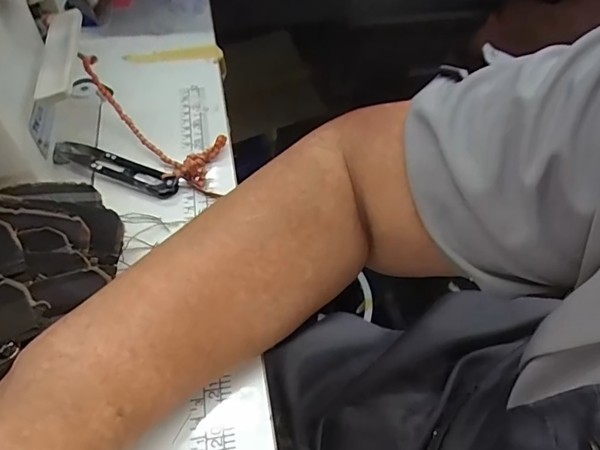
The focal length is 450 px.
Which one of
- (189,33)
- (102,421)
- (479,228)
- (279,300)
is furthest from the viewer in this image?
(189,33)

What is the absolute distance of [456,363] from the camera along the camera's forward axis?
0.42 meters

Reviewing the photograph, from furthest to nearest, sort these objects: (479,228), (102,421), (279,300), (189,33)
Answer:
(189,33)
(279,300)
(479,228)
(102,421)

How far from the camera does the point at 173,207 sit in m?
0.33

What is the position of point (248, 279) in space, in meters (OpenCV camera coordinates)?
(-0.027, 0.028, 0.234)

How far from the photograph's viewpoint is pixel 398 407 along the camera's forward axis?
15.85 inches

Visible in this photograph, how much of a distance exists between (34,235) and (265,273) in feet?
0.43

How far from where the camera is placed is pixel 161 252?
23.6 centimetres

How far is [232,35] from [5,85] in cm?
67.6

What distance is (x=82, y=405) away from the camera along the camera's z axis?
0.19 meters

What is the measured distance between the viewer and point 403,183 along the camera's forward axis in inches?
9.53

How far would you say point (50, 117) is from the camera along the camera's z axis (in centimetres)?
34.4

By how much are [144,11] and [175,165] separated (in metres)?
0.24

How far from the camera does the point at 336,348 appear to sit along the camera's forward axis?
0.47 meters

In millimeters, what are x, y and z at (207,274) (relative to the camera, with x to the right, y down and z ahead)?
(-47, 25, 229)

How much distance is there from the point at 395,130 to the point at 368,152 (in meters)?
0.02

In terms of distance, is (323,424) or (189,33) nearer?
(323,424)

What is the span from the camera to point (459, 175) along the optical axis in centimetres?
21.9

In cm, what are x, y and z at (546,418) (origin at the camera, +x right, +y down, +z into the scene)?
(11.8, 9.2, 21.3)

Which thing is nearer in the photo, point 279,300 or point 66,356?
point 66,356

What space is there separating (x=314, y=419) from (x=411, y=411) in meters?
0.09

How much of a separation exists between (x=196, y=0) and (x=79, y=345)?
1.412 ft

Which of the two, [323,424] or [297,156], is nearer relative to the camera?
[297,156]
